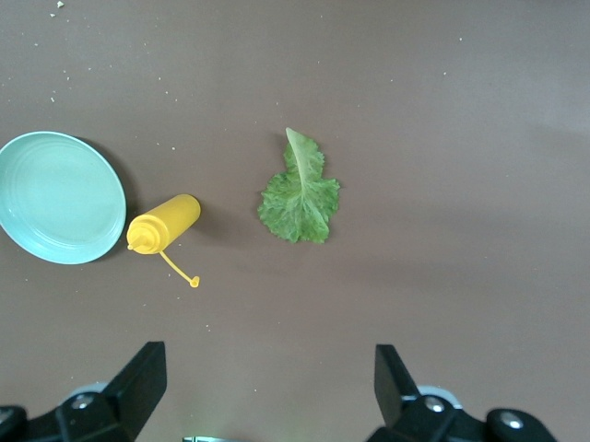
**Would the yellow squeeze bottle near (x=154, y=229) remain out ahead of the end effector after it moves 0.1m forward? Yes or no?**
Yes

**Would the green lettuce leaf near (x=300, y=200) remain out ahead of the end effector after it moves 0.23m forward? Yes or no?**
Yes

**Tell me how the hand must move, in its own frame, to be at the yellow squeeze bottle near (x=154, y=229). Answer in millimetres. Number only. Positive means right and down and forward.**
[-147, -24, 240]

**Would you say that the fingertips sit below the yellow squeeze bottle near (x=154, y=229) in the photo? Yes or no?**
Yes

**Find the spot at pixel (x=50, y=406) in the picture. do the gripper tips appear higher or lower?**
Higher

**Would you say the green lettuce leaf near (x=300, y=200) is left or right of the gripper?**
right

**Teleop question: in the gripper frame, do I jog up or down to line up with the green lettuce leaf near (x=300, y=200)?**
up

